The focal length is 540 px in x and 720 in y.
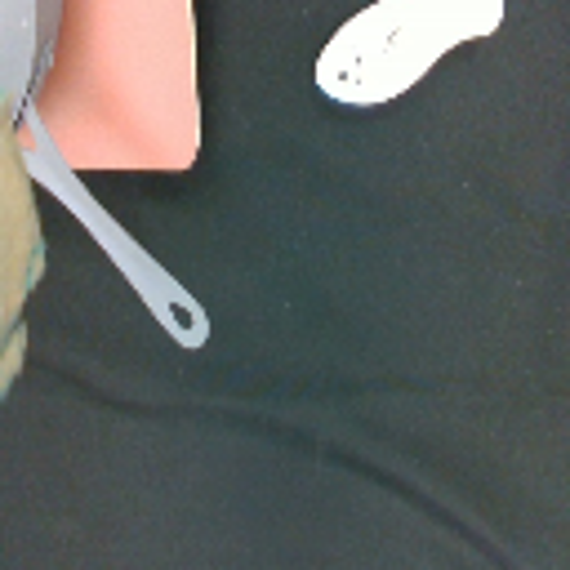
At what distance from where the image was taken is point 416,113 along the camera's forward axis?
304mm

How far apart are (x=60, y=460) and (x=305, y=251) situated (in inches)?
7.47

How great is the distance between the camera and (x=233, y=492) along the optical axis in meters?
0.370

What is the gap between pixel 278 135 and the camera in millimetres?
301

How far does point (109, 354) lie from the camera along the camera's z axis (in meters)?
0.332

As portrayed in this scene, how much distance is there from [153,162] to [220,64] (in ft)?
0.174

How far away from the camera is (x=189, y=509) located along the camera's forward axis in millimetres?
372

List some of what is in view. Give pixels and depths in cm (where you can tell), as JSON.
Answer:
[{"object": "grey pot handle", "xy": [122, 242]}, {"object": "shaker", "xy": [403, 51], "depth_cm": 29.1}, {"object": "pink board", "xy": [131, 86], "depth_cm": 27.5}]

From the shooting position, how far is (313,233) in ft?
1.053

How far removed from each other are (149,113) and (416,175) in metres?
0.151

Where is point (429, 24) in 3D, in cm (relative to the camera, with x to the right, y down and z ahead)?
(7.6, -10.5, 28.8)

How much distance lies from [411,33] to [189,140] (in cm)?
12.5

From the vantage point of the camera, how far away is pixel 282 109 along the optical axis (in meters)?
0.297

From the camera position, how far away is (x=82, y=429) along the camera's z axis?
1.144 ft

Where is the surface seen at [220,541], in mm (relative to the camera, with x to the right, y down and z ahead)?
(-45, 131, 381)
